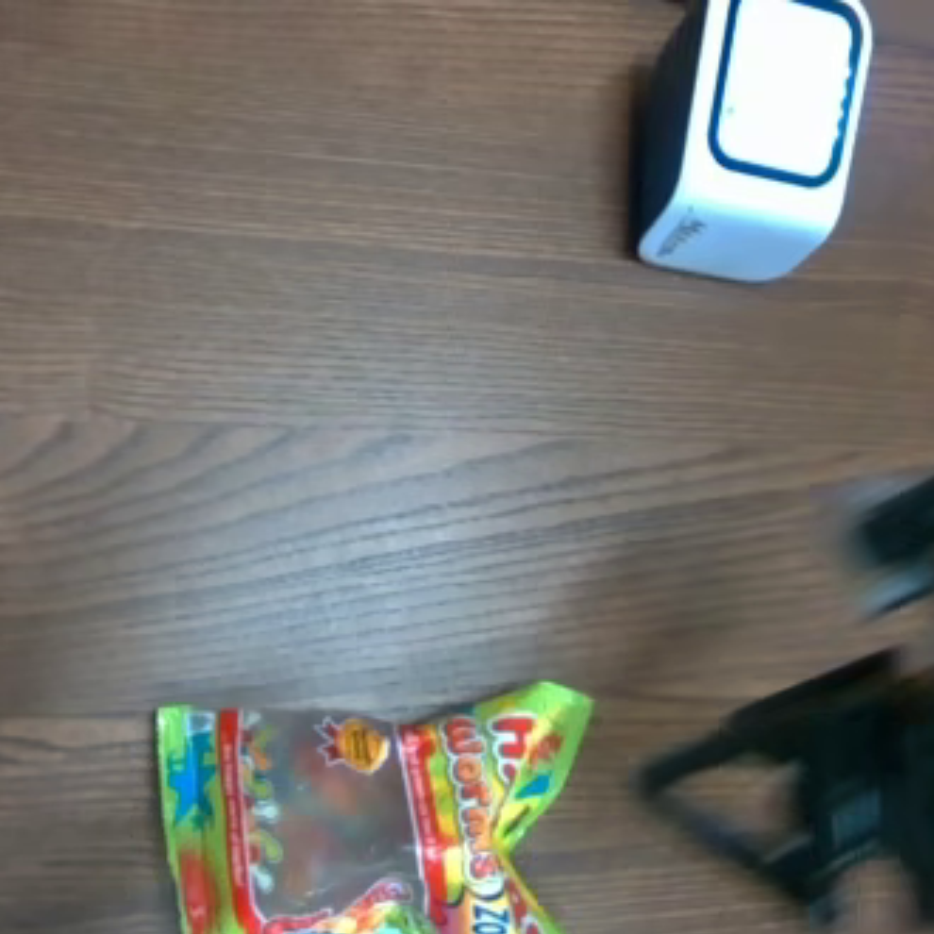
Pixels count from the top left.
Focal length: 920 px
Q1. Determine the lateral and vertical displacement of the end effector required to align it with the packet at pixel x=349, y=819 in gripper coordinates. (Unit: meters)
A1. Left 0.040 meters and down 0.190 meters.

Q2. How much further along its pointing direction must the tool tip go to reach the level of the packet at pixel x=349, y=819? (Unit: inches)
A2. Approx. 7.7 inches.

